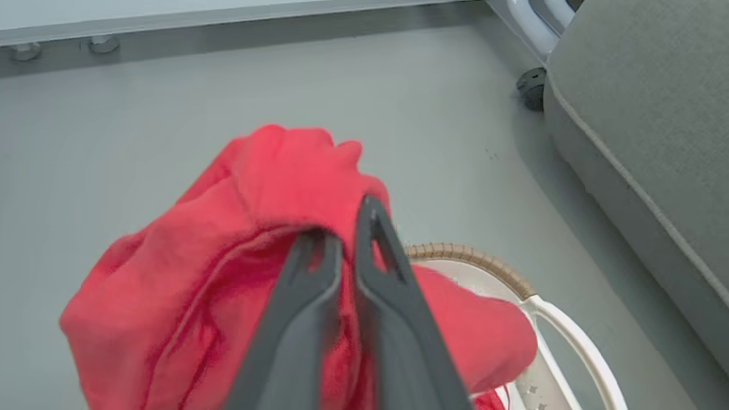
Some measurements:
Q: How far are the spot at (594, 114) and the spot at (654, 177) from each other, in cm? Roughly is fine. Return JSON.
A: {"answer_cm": 9}
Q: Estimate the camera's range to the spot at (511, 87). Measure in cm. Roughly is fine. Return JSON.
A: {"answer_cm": 72}
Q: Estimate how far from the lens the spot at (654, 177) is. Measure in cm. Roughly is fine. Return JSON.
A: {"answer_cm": 46}
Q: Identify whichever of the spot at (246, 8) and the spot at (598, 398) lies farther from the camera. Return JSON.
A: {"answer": "spot at (246, 8)"}
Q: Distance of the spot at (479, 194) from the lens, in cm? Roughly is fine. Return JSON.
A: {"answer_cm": 59}
